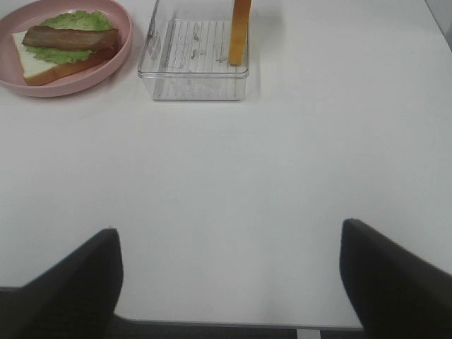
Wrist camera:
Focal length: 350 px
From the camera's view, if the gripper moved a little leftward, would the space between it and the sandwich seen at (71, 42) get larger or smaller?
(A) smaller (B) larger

A

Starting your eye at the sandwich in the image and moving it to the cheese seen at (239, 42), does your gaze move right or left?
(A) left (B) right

B

